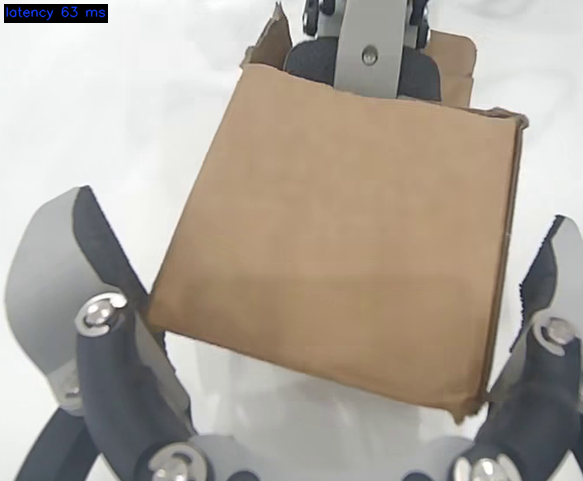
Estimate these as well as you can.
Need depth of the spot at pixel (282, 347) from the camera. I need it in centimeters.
About 10.5 centimetres.
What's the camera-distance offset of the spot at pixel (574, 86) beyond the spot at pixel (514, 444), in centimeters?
About 13.2 centimetres.
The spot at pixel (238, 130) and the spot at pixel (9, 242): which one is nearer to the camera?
The spot at pixel (238, 130).
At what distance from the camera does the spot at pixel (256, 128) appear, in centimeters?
About 12.1 centimetres.
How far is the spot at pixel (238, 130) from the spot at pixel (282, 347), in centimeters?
About 6.2 centimetres.
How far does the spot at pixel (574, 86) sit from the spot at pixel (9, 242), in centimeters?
About 30.0 centimetres.
